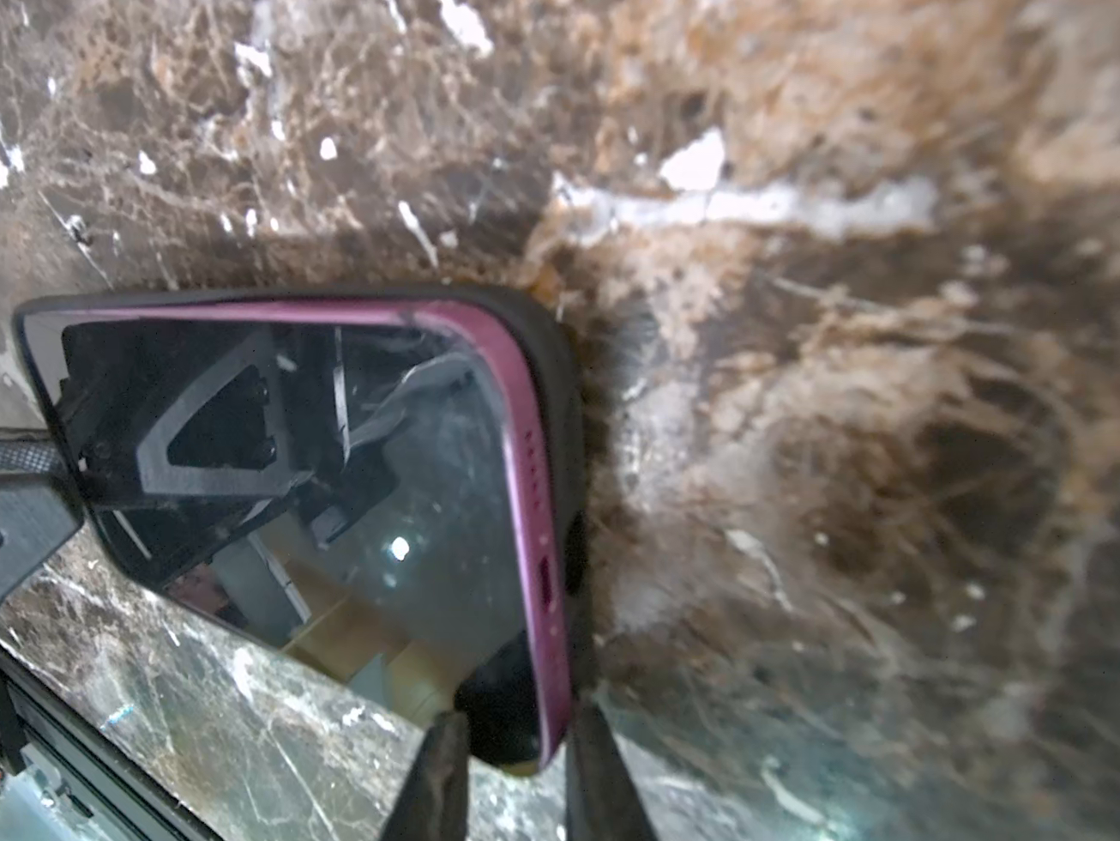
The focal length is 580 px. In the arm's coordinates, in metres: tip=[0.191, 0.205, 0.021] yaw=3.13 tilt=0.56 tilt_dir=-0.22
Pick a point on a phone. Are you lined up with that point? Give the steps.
Phone: at (325, 460)
Going straight down, the gripper lands at: (511, 736)
Gap right in the image ≈ -0.033 m
Gap up in the image ≈ 0.041 m
Image right, in the arm's axes = (cos(yaw), sin(yaw)) = (cos(3.13), sin(3.13)) = (-1.000, 0.012)
Image up, in the arm's axes = (-sin(yaw), cos(yaw)) = (-0.012, -1.000)
Move = gap right * image right + gap up * image up = -0.033 * (-1.000, 0.012) + 0.041 * (-0.012, -1.000) = (0.033, -0.041) m
New position = tip + move = (0.191, 0.205) + (0.033, -0.041) = (0.224, 0.164) m
Length of the move = sqrt(0.033^2 + (-0.041)^2) = 0.053 m
Lined up (within 0.02 m)? 0.053 >= 0.02, so no
